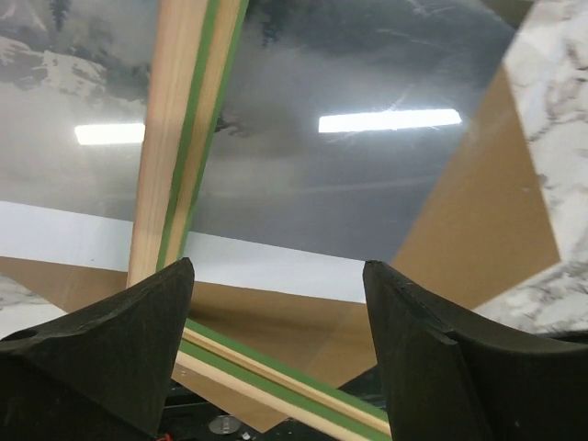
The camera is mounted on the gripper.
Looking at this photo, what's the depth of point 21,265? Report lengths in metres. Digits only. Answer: 0.213
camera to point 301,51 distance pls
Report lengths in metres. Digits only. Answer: 0.175
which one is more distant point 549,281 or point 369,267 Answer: point 549,281
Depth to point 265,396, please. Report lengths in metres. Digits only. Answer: 0.222
